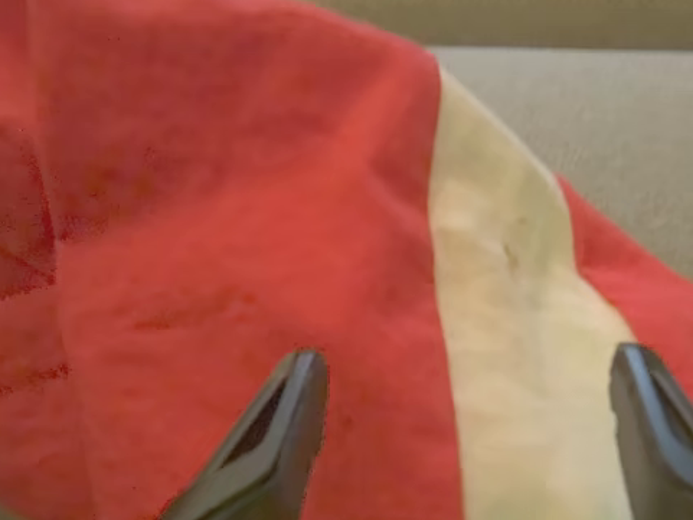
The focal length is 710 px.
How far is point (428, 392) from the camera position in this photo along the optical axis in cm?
13.7

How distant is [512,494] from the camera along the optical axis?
0.416 ft

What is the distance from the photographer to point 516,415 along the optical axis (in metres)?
0.14

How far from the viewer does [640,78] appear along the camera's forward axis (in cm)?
28.0
